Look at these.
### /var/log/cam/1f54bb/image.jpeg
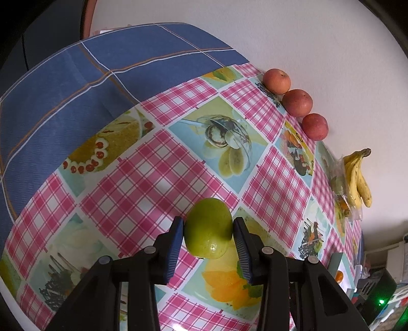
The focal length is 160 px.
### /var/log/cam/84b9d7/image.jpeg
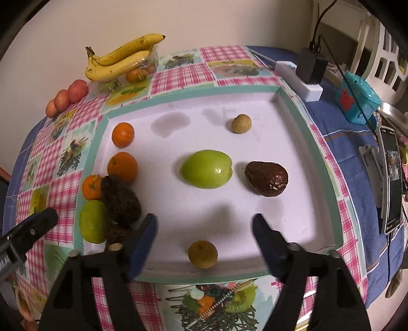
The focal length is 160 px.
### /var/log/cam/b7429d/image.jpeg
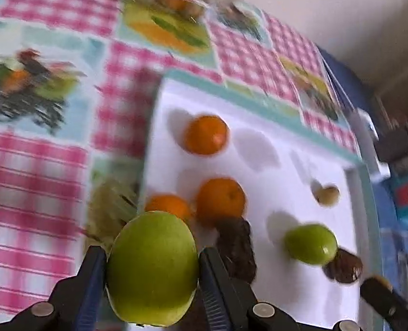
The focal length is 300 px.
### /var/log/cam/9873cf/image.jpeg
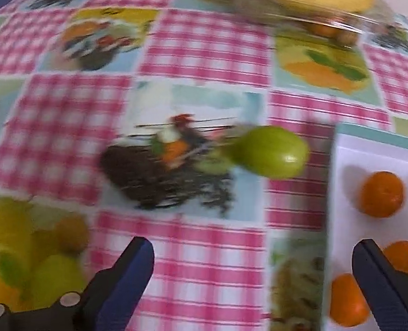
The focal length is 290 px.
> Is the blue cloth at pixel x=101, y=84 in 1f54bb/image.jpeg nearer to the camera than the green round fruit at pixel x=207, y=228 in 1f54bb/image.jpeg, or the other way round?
the green round fruit
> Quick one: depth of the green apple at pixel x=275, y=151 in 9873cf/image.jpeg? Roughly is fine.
19 cm
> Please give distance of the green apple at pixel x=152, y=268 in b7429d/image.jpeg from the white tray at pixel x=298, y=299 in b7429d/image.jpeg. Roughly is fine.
19 cm
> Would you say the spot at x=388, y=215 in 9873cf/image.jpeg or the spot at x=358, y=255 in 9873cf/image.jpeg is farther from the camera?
the spot at x=388, y=215 in 9873cf/image.jpeg
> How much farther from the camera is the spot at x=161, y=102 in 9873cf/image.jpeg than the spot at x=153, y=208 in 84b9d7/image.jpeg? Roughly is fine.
8 cm
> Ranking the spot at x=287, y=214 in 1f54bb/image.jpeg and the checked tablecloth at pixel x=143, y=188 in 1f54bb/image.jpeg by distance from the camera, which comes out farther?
the spot at x=287, y=214 in 1f54bb/image.jpeg
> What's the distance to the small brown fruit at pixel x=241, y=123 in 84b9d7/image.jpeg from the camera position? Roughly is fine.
18 cm
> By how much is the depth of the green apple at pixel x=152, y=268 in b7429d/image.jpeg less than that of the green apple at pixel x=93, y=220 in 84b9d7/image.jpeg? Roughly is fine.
3 cm
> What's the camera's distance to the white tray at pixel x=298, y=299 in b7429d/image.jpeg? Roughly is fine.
24 cm
